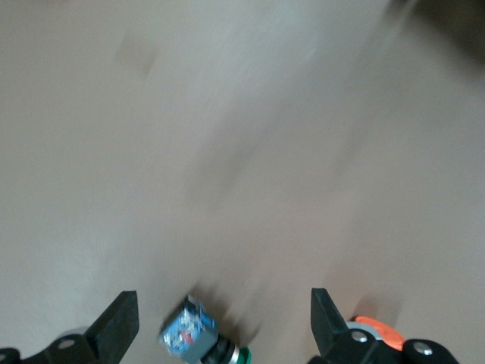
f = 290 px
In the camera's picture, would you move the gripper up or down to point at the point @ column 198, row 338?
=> Down.
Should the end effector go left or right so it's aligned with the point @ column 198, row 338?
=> Left.
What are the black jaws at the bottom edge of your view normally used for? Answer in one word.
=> Gripping
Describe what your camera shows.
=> Two black gripper fingers reach in from the bottom edge over a plain pale surface, with a small blue, black and green item between them and a flat orange item partly hidden behind the right finger.
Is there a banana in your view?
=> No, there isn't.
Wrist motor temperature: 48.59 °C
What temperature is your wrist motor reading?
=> My wrist motor is reading 48.59 °C.
